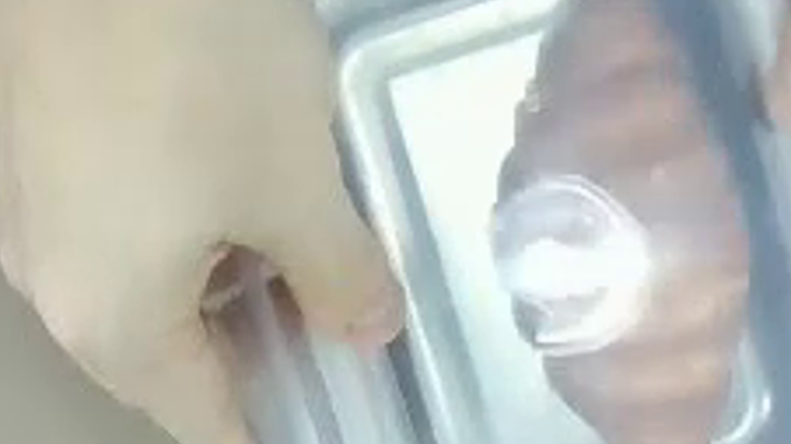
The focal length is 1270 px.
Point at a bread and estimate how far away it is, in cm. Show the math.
Position in the image: (617, 225)
Opposite edges: (506, 272), (740, 200)
Apparent span = √((740 − 506)² + (272 − 200)²) = 245 px
Real span ≈ 6.8 cm
Distance from the camera = focal length × real span ÷ apparent span = 1270 × 6.8 ÷ 245 = 35.2 cm
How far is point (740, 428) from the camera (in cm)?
36.0
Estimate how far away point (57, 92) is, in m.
0.242
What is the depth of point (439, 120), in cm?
36.5
